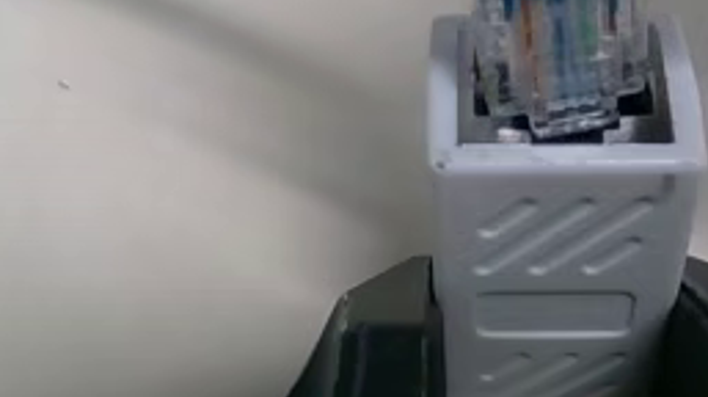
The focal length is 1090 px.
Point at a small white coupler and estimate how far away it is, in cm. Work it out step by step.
Position in the image: (563, 263)
Endpoints: (439, 220), (692, 220)
Span in the image = 692 - 439 = 253 px
Actual span ≈ 1.9 cm
Distance = focal length · actual span / span in the image = 1090 · 1.9 / 253 = 8.2 cm
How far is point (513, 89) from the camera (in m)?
0.081
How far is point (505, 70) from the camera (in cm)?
8.0
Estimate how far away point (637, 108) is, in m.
0.082
